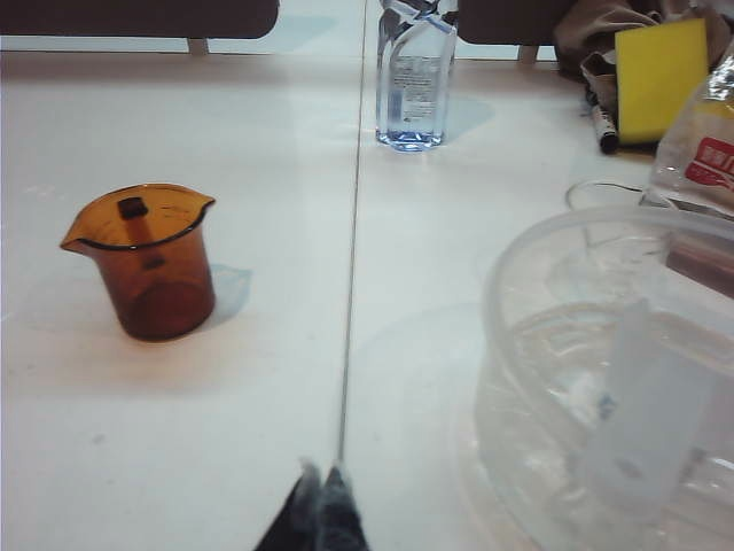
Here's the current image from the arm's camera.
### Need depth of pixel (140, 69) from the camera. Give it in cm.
I'd say 59.1 cm.

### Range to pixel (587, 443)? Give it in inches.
The depth is 6.3 in.

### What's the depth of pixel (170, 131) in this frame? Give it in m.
About 0.468 m.

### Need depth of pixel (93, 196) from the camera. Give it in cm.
37.9 cm, roughly.

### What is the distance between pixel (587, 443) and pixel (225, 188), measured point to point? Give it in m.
That's roughly 0.314 m.

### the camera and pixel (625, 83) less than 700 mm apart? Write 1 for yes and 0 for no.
1

